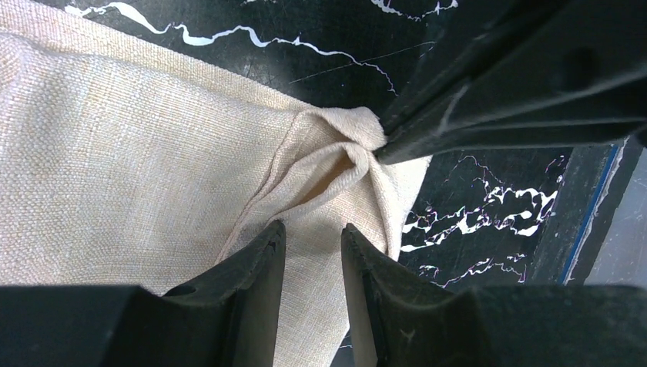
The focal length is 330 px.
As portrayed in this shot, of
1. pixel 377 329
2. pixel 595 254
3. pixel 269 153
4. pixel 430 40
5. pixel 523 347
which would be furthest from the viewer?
pixel 595 254

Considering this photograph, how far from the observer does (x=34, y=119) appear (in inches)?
3.69

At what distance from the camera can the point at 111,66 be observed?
0.335ft

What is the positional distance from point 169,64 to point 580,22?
0.370ft

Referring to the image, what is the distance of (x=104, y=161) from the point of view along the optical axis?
10.7cm

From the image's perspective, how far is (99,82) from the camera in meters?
0.10

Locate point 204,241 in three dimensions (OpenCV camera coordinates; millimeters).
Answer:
(-48, 24, 134)

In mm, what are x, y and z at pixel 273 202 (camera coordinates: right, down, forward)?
(-21, 8, 138)

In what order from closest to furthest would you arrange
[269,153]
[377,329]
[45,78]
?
[377,329]
[45,78]
[269,153]

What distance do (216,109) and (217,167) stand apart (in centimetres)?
2.2

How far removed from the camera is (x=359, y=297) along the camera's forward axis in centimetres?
8.6

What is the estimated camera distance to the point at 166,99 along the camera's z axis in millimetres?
111

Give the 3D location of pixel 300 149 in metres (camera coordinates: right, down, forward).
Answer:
(-0.010, -0.014, 0.141)

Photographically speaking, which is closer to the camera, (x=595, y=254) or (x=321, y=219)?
(x=321, y=219)

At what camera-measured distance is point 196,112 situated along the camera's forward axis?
117mm

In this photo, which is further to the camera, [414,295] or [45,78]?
[45,78]

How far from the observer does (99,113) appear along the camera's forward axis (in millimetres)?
103

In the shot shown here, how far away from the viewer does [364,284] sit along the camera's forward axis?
0.08 m

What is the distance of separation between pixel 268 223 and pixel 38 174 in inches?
3.12

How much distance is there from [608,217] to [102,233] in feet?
1.41

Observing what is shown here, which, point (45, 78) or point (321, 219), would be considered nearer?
point (45, 78)

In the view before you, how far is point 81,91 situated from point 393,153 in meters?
0.10
